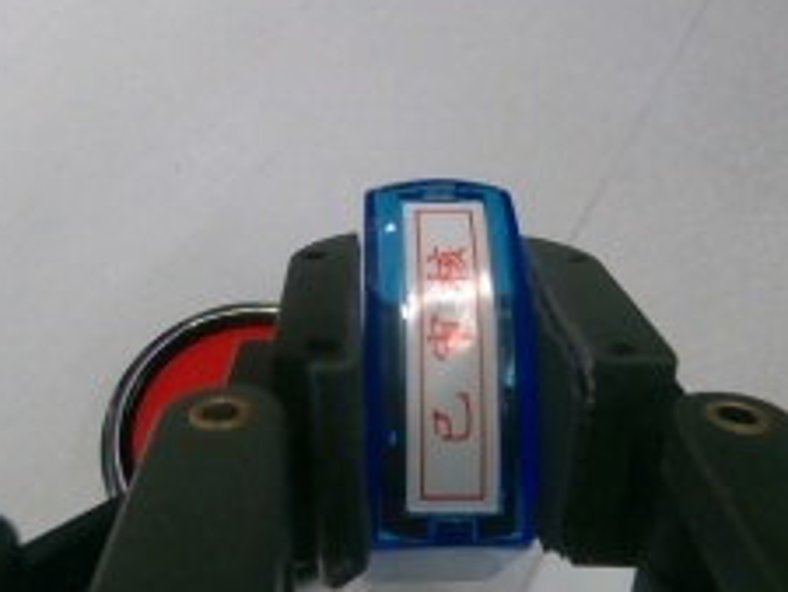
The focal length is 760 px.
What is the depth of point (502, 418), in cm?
9.9
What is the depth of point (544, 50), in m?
0.249
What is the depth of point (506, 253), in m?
0.103
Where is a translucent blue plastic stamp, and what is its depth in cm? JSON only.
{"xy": [450, 331], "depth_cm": 9.9}
